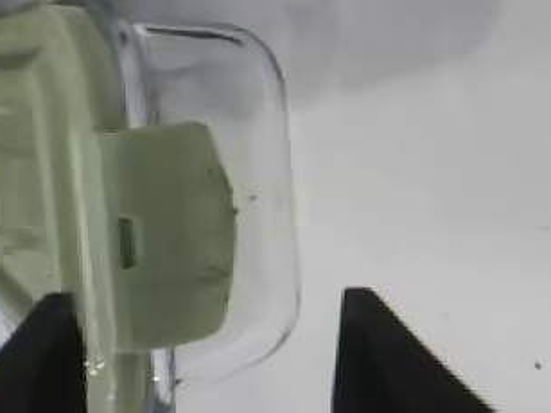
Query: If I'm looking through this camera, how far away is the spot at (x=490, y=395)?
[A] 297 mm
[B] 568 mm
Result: [A] 297 mm
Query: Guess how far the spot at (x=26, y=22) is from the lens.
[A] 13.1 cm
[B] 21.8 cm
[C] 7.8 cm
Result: [B] 21.8 cm
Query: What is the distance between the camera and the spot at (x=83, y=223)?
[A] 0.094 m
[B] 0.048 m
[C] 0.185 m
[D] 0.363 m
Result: [C] 0.185 m
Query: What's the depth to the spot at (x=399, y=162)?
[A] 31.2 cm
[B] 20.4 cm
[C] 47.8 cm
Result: [A] 31.2 cm
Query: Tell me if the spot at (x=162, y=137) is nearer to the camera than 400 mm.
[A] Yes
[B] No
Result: [A] Yes
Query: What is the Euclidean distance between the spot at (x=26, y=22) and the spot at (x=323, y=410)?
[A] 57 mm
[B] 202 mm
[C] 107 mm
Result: [B] 202 mm
